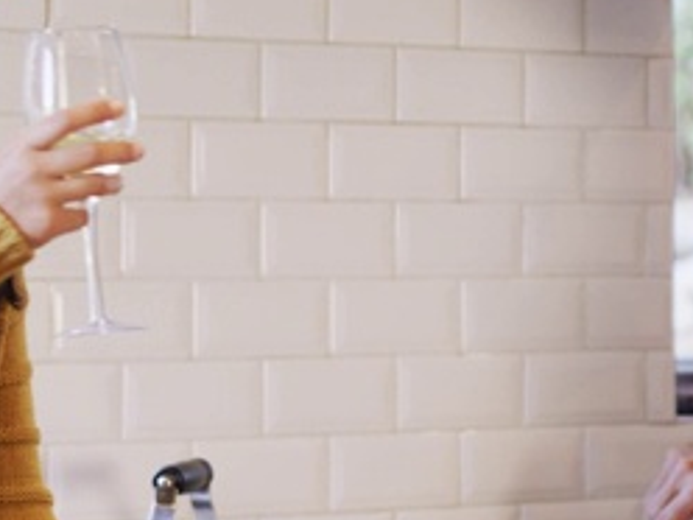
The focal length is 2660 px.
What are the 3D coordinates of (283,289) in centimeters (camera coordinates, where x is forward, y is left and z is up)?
(358, 8, -4)

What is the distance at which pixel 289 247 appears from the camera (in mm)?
3587

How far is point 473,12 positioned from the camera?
3720 mm

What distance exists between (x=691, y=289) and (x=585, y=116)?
0.47 metres

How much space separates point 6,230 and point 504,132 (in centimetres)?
162

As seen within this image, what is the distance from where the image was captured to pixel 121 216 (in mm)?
3474

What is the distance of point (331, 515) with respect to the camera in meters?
3.63

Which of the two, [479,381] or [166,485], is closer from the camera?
[166,485]

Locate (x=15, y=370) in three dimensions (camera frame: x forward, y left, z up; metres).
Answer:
(2.53, 0.31, -0.10)

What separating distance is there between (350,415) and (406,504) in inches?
6.1

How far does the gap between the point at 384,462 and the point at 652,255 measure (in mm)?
521

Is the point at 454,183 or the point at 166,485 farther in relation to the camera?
the point at 454,183

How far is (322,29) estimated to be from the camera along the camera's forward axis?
3.61 m

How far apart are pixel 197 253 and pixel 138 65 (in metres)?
0.26

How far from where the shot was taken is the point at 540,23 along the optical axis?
3768 mm

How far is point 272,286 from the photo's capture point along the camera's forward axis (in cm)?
358

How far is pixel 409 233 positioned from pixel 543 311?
0.24 m

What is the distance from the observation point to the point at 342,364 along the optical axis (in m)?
3.63

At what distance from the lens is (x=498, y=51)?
12.3 ft

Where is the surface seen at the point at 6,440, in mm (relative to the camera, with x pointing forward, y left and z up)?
(2519, 318, -169)
